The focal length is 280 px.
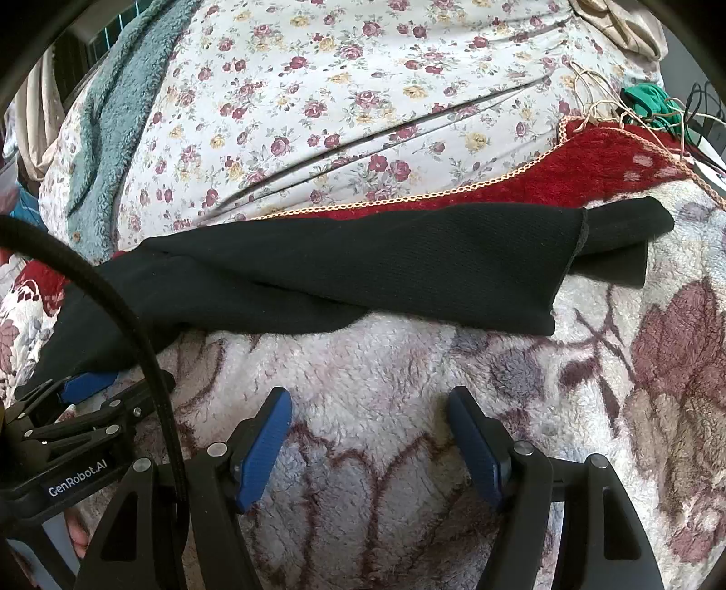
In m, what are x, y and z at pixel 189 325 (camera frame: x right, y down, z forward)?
(-0.128, 0.003, 0.176)

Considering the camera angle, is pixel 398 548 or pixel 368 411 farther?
pixel 368 411

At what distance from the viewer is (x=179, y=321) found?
0.162 metres

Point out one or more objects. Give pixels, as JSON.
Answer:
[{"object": "leg cuffs", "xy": [608, 254]}]

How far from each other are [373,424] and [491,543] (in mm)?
78

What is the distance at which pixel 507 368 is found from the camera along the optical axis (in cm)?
13.5

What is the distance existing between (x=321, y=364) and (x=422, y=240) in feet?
0.286

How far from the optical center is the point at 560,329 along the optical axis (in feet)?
0.499

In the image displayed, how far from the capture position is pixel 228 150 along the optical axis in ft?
0.947

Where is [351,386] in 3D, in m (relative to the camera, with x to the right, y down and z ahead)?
(-0.007, 0.032, 0.138)

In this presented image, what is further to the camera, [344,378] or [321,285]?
[321,285]

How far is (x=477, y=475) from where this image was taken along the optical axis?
0.258 ft

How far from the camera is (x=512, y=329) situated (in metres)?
0.147

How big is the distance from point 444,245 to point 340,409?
102 millimetres

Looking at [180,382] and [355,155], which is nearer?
[180,382]

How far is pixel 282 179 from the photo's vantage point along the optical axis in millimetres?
301

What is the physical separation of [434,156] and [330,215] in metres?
0.140

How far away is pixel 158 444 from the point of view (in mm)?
115
